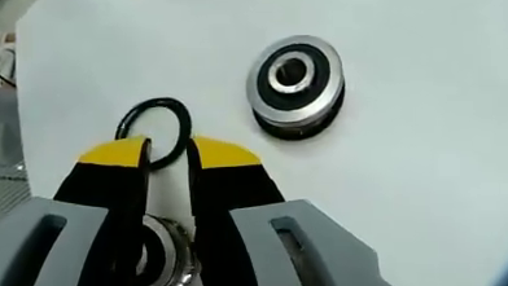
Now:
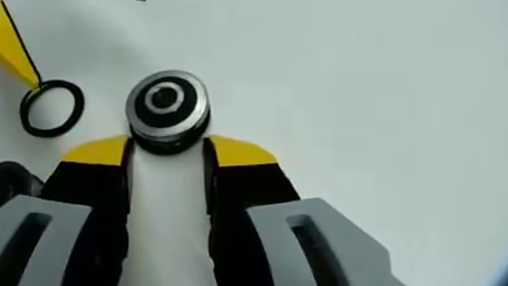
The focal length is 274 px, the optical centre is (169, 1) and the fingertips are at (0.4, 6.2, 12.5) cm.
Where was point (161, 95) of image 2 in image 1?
[285, 70]
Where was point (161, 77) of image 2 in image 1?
[280, 47]
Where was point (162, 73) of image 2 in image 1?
[279, 43]
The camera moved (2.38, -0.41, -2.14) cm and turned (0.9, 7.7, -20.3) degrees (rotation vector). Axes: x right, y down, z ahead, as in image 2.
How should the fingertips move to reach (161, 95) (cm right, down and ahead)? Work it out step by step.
Match in image 1: (285, 70)
Lens distortion: too large to triangulate
Depth by eye ≈ 13.2 cm
Right of the camera ≈ -0.4 cm
Down from the camera ≈ 4.7 cm
From the fingertips = (right, down, depth) − fingertips = (-0.4, 4.7, 13.2) − (0.4, 6.2, 12.5) = (-0.8, -1.5, 0.7) cm
Between the fingers? maybe
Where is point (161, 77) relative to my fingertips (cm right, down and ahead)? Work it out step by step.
Match in image 1: (280, 47)
Lens distortion: too large to triangulate
Depth by eye ≈ 14.3 cm
Right of the camera = (x − centre x) × depth ÷ focal length = (161 − 169) × 14.3 ÷ 274 = -0.4 cm
Down from the camera = (y − centre y) × depth ÷ focal length = (77 − 1) × 14.3 ÷ 274 = 4.0 cm
From the fingertips = (right, down, depth) − fingertips = (-0.4, 4.0, 14.3) − (0.4, 6.2, 12.5) = (-0.8, -2.2, 1.8) cm
Between the fingers? no
